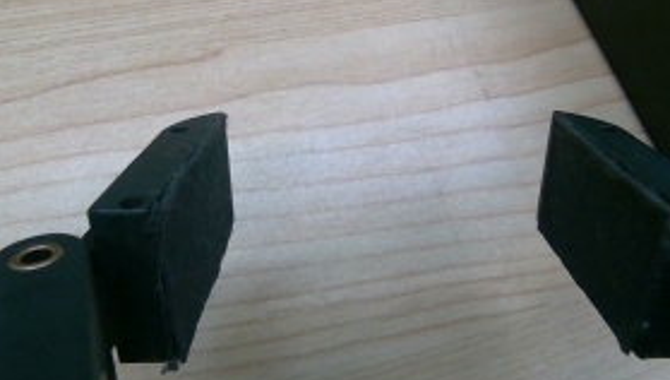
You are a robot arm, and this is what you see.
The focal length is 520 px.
closer to camera (point (656,241) vs point (522,342))	point (656,241)
nearer the camera, point (414,285) or point (152,30)	point (414,285)
point (383,234) camera distance	4.9 in
sensor-to-point (517,342) distance	4.5 in
camera-to-point (567,186) distance	3.7 in
Euclidean point (517,342)–point (152,30)	4.9 in
